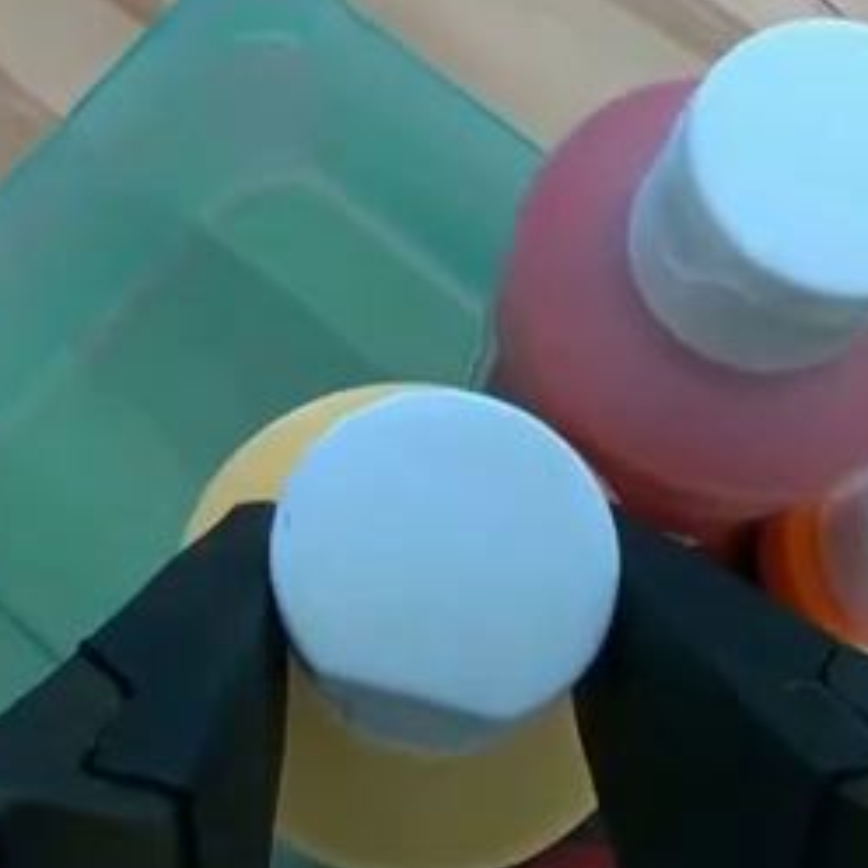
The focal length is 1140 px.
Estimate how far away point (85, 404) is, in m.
0.254
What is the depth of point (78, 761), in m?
0.061
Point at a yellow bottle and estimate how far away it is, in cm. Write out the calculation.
Position in the image: (442, 565)
Edges: (291, 671), (612, 572)
Size in the image = √((612 - 291)² + (671 - 572)²) = 336 px
Real size ≈ 2.6 cm
Depth = focal length × real size / size in the image = 1140 × 2.6 / 336 = 8.8 cm
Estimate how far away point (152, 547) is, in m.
0.246
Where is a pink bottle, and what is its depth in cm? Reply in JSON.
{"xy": [754, 218], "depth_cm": 9.3}
